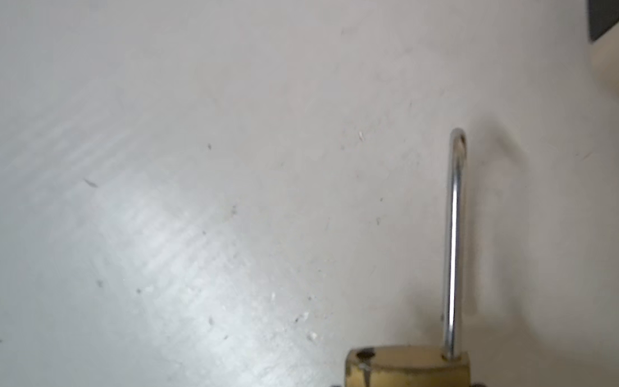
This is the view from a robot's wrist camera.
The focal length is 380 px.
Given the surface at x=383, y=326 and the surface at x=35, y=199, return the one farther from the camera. the surface at x=35, y=199
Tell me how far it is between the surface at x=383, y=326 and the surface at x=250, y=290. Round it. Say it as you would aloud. two inches
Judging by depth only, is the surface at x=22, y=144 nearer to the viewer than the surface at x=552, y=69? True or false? false
